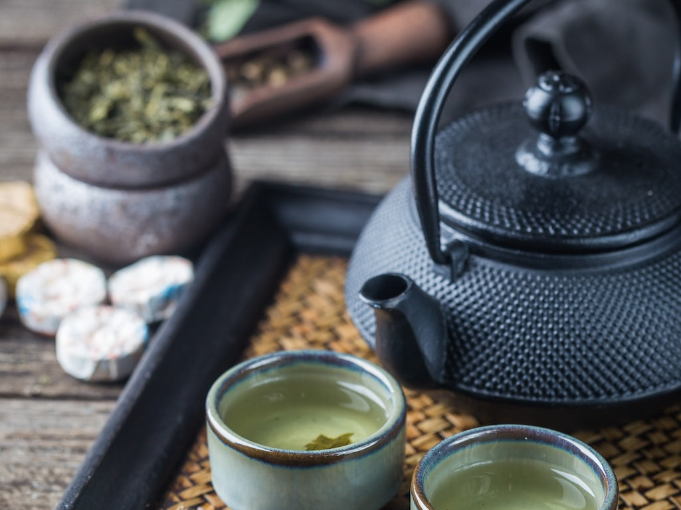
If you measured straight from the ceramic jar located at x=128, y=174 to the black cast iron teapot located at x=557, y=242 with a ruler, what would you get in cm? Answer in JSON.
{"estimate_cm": 21.9}
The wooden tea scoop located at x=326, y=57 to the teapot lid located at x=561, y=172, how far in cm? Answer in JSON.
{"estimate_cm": 31.2}
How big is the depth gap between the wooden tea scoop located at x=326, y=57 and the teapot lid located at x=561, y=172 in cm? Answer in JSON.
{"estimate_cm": 28.1}
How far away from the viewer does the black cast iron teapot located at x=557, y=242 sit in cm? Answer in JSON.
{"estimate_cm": 61.0}
